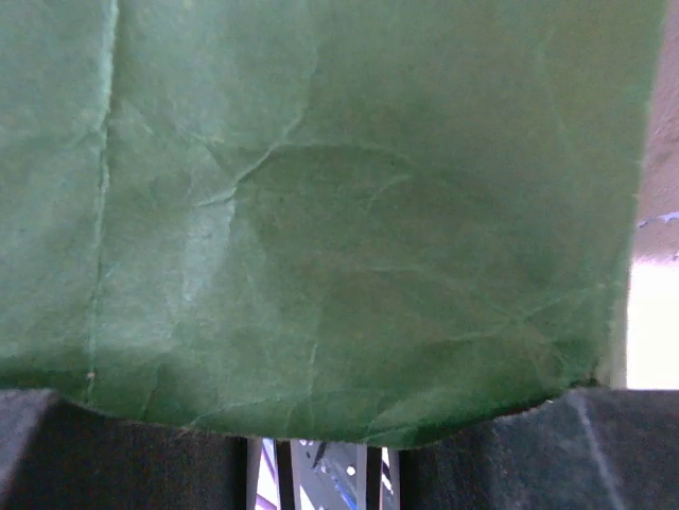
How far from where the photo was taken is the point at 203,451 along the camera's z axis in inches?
2.47

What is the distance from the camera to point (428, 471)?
6.9 centimetres

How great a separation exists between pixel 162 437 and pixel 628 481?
0.044 metres

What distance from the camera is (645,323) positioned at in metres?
0.167

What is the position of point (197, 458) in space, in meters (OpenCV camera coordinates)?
(-0.019, 0.027, 0.060)

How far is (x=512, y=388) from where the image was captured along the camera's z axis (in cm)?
6.0

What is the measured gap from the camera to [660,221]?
0.517 feet

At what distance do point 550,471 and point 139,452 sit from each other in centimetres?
4.1

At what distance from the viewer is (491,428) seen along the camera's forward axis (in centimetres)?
4.6

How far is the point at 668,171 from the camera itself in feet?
0.501

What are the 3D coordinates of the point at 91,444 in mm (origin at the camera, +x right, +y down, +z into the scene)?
(-22, 17, 40)

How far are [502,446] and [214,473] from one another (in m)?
0.044

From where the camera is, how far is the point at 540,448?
4.0cm

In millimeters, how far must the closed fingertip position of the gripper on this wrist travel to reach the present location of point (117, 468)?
106

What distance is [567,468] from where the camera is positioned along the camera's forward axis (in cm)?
3.6

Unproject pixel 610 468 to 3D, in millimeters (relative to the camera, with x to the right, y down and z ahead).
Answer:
(19, 15, 32)
